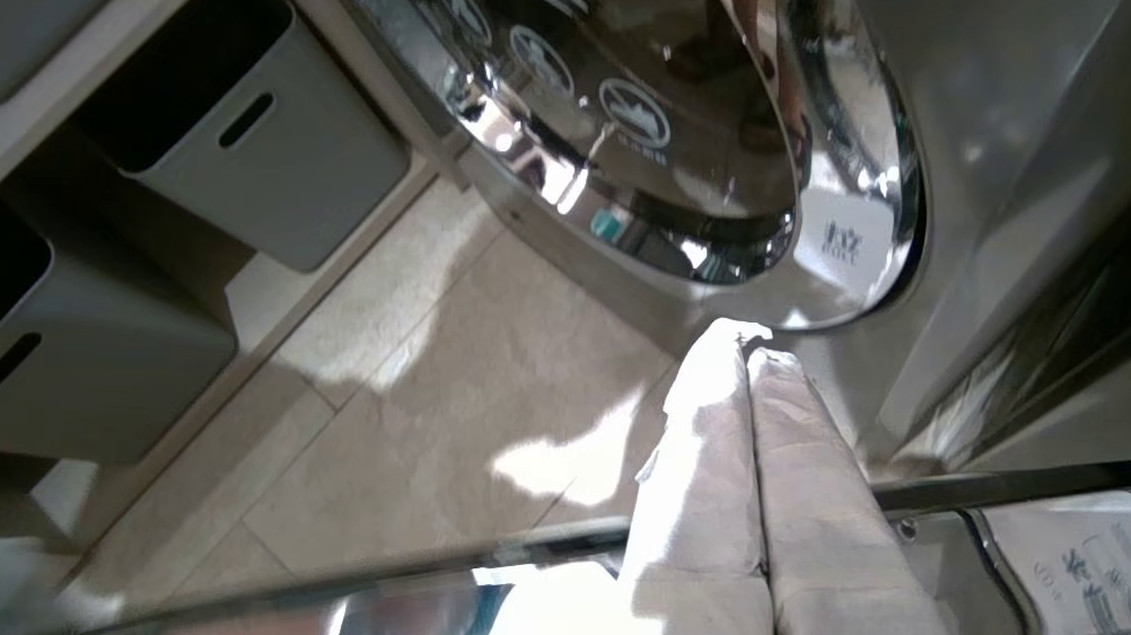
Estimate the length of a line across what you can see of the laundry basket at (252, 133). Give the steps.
Physical span ≈ 32.0 cm
Endpoints: (182, 204), (329, 57)
Span in pixels = sqrt((329 - 182)^2 + (204 - 57)^2) = 208 px
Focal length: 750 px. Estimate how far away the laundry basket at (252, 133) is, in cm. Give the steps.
Distance from the camera = focal length * physical span / span in pixels = 750 * 32.0 / 208 = 115.4 cm
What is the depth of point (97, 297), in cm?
110.6
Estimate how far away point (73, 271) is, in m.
1.06
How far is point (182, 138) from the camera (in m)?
1.07
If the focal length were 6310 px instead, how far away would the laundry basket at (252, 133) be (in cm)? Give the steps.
Distance from the camera = focal length * physical span / span in pixels = 6310 * 32.0 / 208 = 970.8 cm
